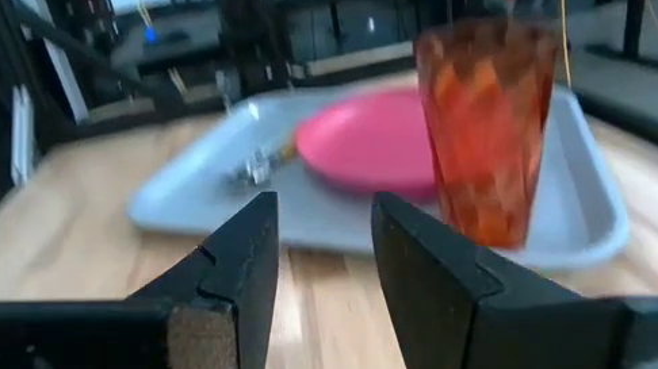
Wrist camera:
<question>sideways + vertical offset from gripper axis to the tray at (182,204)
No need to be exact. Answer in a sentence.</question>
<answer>It's 13 cm to the left and 19 cm down.</answer>
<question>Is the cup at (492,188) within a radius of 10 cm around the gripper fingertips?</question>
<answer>no</answer>
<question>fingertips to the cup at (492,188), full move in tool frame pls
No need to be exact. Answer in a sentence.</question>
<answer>The TCP reaches the cup at (492,188) after a tool-frame translation of 13 cm to the right, 9 cm down and 18 cm forward.</answer>
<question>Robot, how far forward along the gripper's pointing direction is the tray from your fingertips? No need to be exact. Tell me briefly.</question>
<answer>Still 33 cm.</answer>
